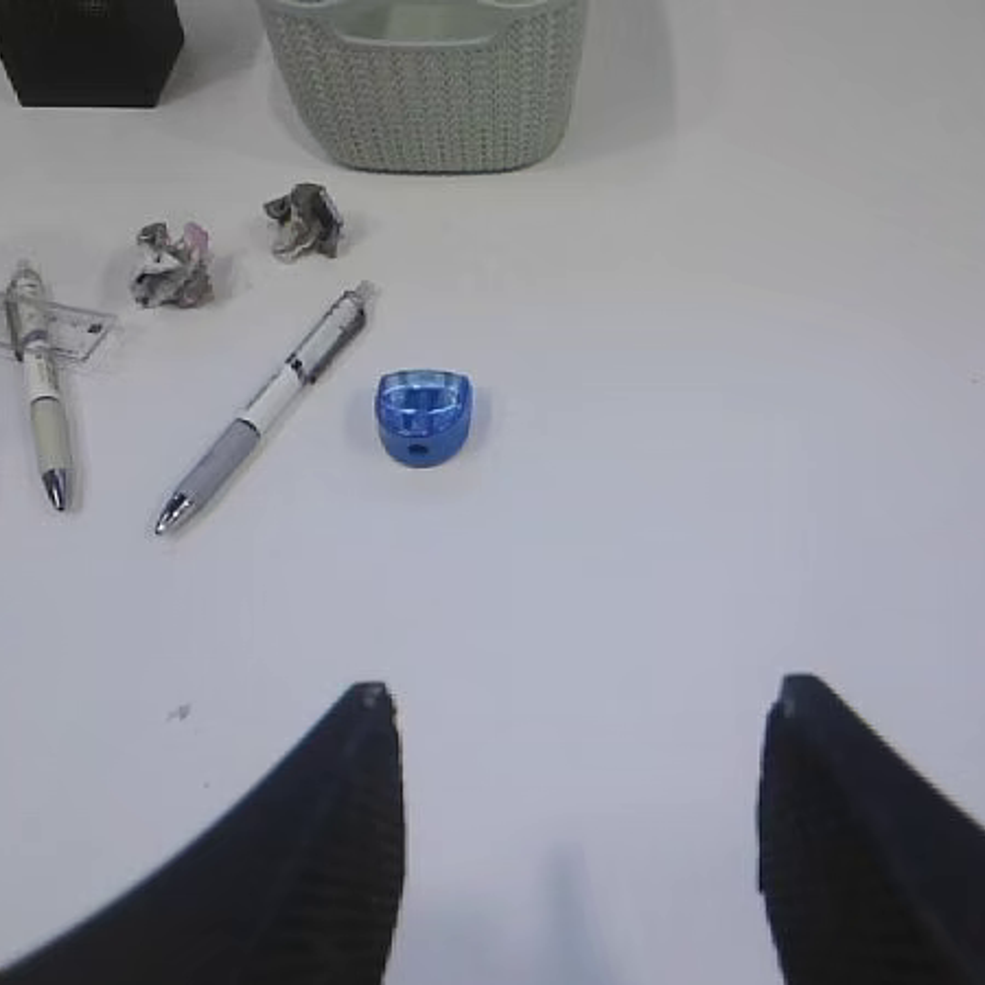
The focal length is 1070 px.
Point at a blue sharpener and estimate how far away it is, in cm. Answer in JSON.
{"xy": [423, 406], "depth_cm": 42.6}
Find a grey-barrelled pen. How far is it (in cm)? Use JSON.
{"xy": [346, 318], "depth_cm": 46.4}
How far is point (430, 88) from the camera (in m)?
0.491
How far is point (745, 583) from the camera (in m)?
0.390
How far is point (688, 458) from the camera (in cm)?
42.7
